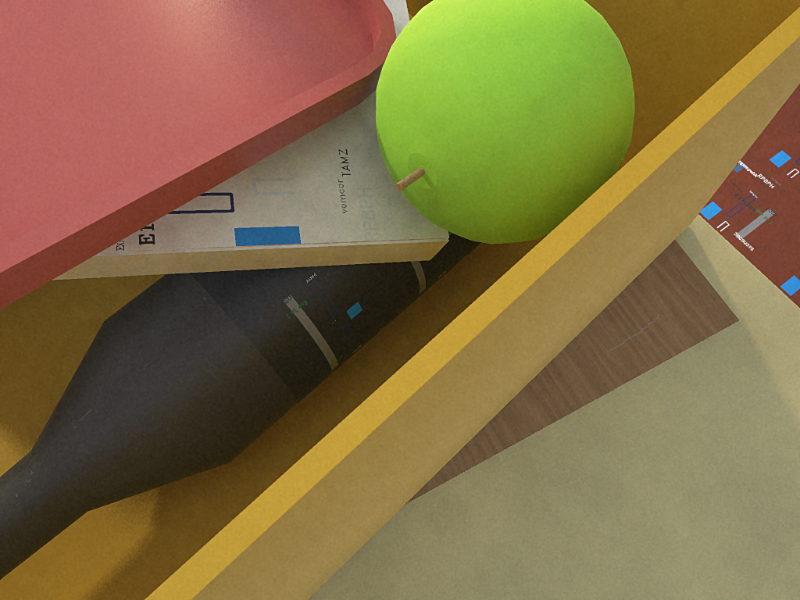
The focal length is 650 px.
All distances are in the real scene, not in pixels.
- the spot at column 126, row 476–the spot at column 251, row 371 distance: 2.4 inches
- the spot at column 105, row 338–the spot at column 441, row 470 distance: 5.9 inches
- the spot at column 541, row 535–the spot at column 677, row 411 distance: 3.4 inches
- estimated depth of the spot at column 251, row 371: 9.4 inches
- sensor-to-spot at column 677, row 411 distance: 11.8 inches
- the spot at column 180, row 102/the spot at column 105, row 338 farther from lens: the spot at column 105, row 338
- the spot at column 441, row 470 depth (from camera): 11.4 inches
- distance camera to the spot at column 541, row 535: 11.0 inches
